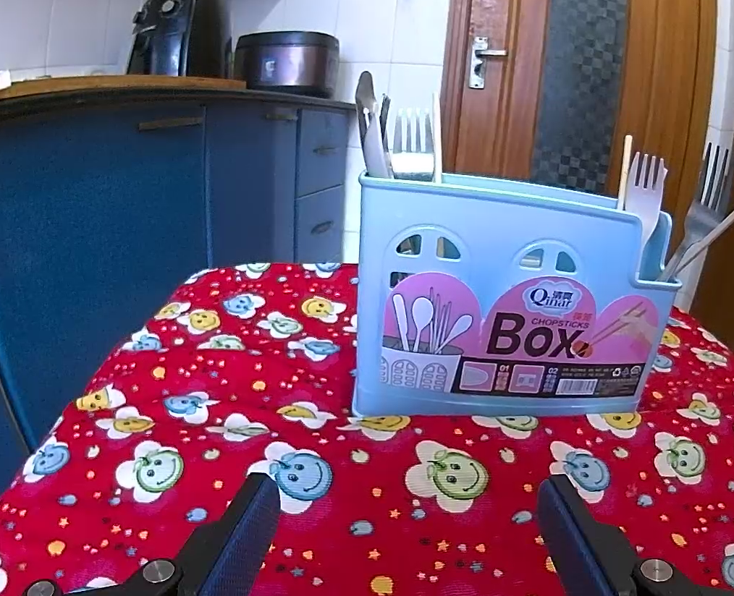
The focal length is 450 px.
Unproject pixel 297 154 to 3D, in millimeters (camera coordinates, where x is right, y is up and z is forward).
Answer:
(-181, 369, 1095)

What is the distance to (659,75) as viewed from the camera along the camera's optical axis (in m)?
1.069

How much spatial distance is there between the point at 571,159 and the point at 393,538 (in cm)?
138.3

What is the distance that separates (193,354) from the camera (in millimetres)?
315

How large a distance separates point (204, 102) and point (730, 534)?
859mm

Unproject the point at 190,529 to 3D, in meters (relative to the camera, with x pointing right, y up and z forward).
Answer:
(-0.080, -0.097, 0.166)

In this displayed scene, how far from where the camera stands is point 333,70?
1.199 m

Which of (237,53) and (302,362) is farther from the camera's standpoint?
(237,53)

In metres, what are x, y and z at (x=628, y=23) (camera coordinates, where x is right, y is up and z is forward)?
(0.779, 0.916, 1.043)

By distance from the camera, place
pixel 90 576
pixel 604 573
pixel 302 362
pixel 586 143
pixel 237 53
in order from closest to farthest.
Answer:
pixel 604 573
pixel 90 576
pixel 302 362
pixel 237 53
pixel 586 143

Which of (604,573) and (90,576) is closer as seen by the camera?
(604,573)

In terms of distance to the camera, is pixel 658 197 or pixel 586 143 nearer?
pixel 658 197

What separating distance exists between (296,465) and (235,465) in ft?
0.100

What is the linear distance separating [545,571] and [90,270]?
2.007 ft

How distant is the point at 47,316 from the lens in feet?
1.513

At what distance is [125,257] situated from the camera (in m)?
0.596

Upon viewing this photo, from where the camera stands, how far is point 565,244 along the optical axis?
207mm

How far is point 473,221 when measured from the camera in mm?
208

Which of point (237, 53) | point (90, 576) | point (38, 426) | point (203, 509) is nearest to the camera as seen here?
point (90, 576)

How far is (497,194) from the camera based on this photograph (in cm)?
20.2

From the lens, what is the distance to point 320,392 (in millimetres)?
287

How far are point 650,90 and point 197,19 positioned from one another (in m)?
1.281
